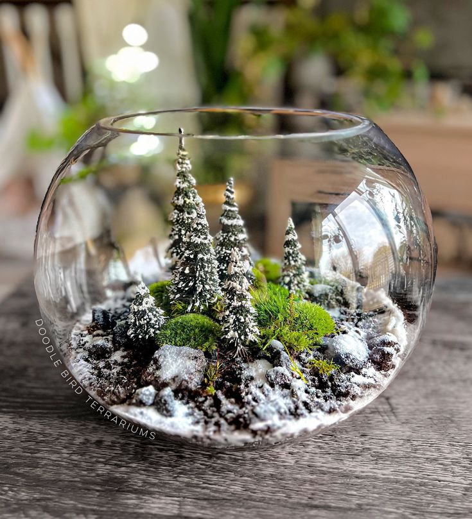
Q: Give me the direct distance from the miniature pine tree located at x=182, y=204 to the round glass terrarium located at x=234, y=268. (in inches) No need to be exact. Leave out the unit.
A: 2
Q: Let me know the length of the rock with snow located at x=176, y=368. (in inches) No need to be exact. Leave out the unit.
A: 1
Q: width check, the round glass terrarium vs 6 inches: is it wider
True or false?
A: true
